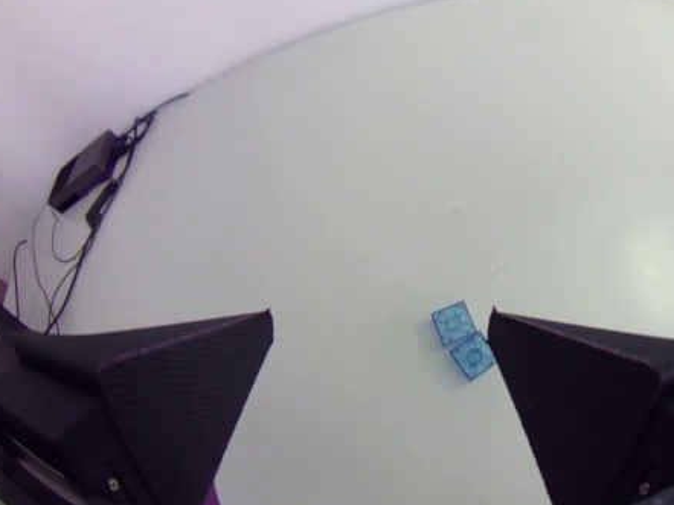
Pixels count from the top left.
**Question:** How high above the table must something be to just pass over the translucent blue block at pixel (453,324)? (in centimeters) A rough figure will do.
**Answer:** Its top is 2 cm up.

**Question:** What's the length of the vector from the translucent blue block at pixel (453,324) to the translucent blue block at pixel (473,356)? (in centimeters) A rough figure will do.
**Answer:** ~3 cm

